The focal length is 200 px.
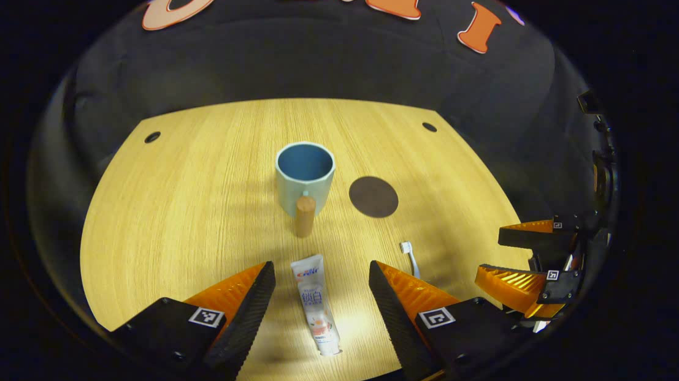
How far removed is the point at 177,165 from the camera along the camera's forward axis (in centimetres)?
27.4

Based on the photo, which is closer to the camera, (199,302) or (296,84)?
(199,302)

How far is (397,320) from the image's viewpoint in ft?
0.248

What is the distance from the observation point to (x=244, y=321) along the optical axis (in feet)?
0.221

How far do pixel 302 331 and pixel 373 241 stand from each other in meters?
0.157

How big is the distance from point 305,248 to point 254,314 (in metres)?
0.145

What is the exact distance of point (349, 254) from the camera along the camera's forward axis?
0.233 m

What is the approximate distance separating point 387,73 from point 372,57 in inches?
3.18

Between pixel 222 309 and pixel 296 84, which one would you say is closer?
pixel 222 309

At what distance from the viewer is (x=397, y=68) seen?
0.469 m

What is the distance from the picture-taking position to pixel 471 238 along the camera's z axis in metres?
0.276

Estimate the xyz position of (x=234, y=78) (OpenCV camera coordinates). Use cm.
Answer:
(-27.2, -34.2, 38.7)

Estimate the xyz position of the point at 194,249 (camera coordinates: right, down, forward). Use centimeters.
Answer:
(-18.5, 8.9, 19.2)

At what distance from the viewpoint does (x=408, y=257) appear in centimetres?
23.9

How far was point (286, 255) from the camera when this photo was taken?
0.218 metres

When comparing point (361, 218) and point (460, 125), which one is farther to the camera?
point (460, 125)

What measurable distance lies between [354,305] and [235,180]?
0.263m

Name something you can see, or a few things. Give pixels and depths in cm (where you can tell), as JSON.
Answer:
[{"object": "toothpaste", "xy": [316, 304]}, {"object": "dark round coaster", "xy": [374, 196], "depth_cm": 29.8}, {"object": "cup", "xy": [305, 177]}, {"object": "wooden table", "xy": [176, 211], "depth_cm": 21.9}]
